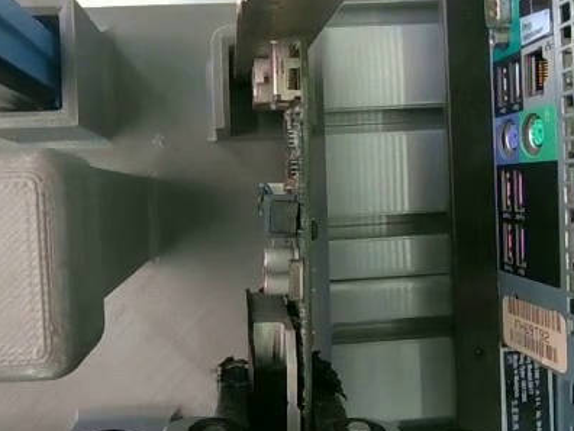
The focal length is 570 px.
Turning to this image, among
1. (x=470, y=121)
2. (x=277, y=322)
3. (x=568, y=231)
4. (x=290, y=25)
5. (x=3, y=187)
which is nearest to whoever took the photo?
(x=3, y=187)

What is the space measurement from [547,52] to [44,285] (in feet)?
0.515

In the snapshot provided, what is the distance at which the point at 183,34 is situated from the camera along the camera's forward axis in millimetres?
204

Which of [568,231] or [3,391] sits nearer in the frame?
[568,231]

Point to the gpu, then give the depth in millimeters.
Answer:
(289, 221), 140 millimeters

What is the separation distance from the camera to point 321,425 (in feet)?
0.394

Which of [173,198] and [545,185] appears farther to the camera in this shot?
[173,198]

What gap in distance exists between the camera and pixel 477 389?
209 millimetres

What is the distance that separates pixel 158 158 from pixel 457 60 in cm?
11.0

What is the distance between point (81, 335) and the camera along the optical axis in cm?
7.1

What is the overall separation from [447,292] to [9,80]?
0.549 ft

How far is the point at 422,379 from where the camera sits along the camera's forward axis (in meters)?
0.223

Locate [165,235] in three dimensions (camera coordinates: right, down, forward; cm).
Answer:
(-4.4, 0.7, 20.7)

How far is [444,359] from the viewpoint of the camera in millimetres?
223

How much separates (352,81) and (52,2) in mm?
108

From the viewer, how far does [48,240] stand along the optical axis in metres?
0.066

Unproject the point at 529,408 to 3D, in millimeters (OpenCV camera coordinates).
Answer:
(86, 69, 208)

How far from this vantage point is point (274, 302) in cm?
14.7
